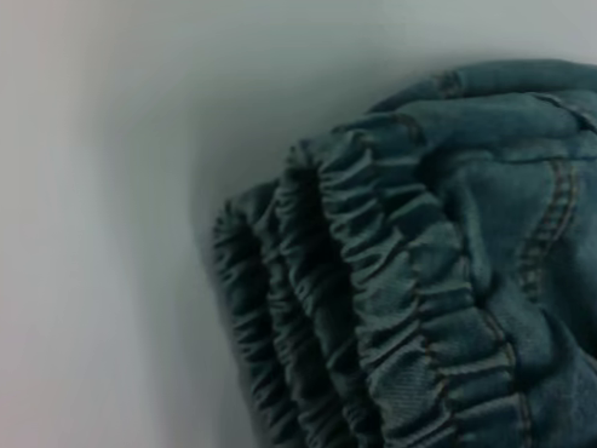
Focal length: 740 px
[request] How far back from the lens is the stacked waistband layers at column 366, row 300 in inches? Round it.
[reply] 7
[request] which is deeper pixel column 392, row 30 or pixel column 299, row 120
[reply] pixel column 392, row 30
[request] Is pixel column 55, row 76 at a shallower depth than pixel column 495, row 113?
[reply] yes
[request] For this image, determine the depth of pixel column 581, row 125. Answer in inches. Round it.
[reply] 9
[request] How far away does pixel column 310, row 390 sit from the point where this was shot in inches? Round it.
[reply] 7
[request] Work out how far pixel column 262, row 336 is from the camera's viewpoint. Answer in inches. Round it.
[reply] 7
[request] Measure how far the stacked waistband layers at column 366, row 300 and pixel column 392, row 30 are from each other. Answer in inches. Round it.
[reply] 5
